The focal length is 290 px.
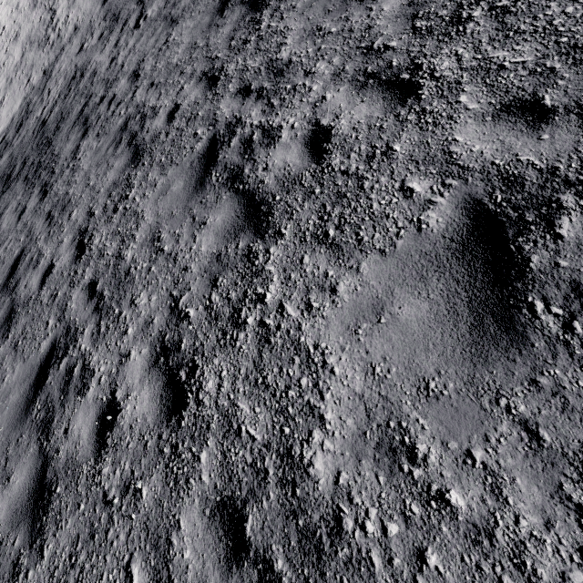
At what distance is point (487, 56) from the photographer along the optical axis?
287 centimetres

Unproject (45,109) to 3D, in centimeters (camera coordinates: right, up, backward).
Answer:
(-1039, 767, -1230)

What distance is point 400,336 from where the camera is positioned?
2.21 meters

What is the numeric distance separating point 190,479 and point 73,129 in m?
11.1

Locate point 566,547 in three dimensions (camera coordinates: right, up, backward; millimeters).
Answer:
(1361, -1271, -1444)

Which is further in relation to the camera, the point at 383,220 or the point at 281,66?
the point at 281,66

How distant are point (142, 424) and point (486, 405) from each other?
10.2 feet

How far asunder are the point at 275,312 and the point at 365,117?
96.9 inches

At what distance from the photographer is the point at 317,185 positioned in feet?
10.7

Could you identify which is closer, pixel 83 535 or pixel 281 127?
pixel 83 535

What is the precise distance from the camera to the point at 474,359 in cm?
193

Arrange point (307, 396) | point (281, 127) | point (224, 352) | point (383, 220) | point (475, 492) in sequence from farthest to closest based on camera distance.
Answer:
1. point (281, 127)
2. point (224, 352)
3. point (383, 220)
4. point (307, 396)
5. point (475, 492)

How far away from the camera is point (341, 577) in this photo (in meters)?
1.80

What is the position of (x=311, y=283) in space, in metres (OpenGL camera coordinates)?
(0.19, 0.07, -2.77)

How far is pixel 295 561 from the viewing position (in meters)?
1.94

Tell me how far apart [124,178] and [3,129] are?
50.1ft

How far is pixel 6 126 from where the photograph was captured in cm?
1452

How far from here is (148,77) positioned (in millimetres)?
7668

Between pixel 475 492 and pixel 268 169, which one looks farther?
pixel 268 169

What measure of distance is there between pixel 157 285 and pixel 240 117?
9.74 feet

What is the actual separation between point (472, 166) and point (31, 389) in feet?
20.5

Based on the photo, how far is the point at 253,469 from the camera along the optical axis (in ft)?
7.61

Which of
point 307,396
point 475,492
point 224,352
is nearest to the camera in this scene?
point 475,492
